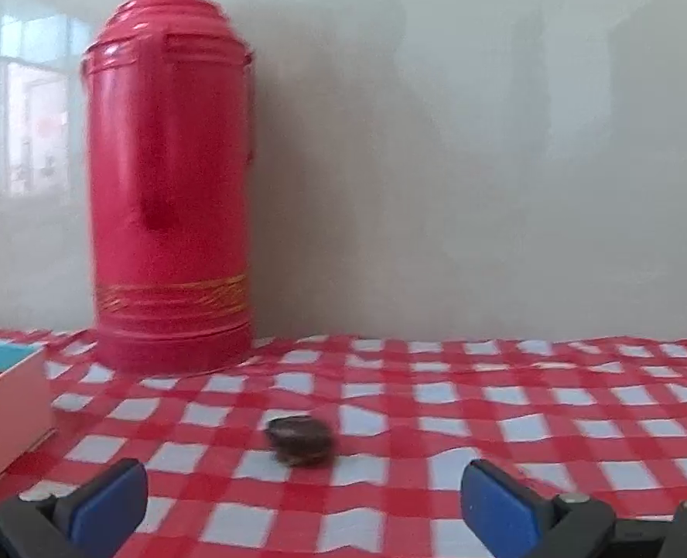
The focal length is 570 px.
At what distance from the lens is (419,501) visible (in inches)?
11.06

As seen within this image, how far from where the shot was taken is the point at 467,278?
0.581 m

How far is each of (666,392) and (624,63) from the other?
13.55 inches

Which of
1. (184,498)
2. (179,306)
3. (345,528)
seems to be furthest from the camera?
(179,306)

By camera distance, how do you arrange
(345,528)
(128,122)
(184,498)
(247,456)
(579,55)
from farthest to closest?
1. (579,55)
2. (128,122)
3. (247,456)
4. (184,498)
5. (345,528)

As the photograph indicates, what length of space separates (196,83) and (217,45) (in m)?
0.039

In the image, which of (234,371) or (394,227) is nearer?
(234,371)

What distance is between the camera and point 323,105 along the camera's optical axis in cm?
56.2

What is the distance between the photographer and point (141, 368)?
45.1 cm

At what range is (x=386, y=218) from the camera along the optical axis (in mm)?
576

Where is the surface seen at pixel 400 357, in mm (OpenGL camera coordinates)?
(51, -70, -511)

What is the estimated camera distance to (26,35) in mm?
563

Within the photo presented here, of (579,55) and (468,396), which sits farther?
(579,55)

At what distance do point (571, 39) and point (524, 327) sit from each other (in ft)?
1.023

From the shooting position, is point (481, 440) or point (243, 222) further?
point (243, 222)

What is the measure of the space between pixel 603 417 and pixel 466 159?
292 mm

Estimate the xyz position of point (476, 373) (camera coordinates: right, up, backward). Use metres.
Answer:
(0.112, -0.077, -0.468)

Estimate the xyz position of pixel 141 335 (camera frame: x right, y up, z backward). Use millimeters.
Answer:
(-165, -45, -449)

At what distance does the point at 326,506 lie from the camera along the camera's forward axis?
276mm

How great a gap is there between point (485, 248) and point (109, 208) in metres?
0.362

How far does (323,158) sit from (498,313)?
0.785 feet

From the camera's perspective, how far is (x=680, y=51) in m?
0.524

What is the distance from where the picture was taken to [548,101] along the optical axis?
547 mm
